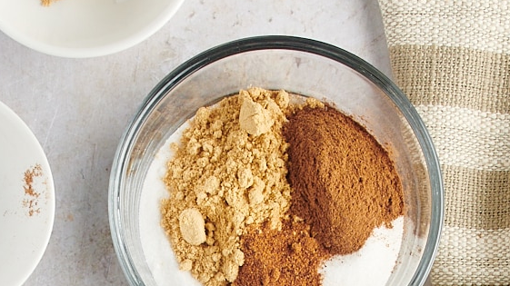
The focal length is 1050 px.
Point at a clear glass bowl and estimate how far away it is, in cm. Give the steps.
Pixel: (308, 82)
Endpoints: (128, 278), (409, 104)
Span in pixels = sqrt((409 - 128)**2 + (278 - 104)**2) = 331 px
Actual span ~ 12.0 cm
Depth = focal length * actual span / span in pixels = 1050 * 12.0 / 331 = 38.1 cm
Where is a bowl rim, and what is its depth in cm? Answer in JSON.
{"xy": [344, 61], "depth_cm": 37.9}
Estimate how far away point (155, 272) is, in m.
0.381
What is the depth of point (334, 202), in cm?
35.8
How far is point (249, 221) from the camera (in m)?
0.365
